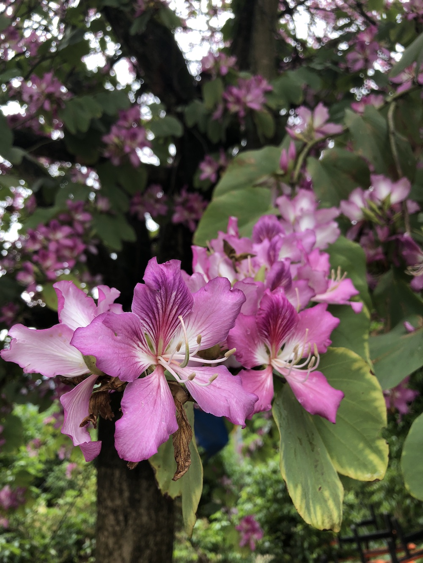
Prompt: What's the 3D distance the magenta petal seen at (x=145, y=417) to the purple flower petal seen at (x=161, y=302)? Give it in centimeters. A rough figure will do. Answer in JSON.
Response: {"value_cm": 6}

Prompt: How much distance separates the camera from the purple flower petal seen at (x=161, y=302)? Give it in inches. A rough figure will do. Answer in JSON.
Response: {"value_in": 11}

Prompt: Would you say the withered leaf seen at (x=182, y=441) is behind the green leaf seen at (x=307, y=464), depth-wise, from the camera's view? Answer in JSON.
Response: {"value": false}

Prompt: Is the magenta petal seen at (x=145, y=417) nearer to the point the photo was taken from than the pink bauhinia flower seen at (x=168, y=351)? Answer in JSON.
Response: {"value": true}

